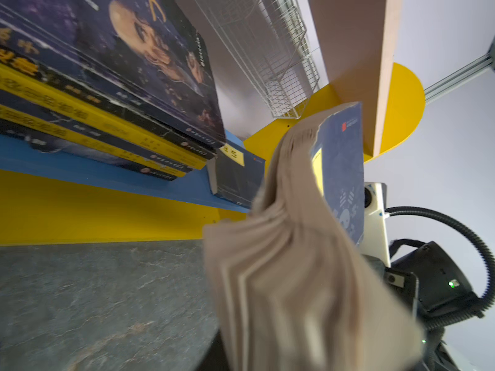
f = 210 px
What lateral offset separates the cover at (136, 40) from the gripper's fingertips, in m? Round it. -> 0.10 to the left
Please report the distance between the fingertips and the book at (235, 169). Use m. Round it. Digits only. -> 0.33
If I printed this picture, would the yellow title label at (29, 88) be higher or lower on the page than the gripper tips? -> higher
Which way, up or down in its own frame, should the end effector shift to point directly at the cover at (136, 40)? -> up
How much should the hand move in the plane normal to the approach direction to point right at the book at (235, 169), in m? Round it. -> 0.06 to the left / 0.07 down
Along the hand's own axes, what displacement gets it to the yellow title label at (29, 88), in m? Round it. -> 0.13 to the left / 0.08 up / 0.07 forward
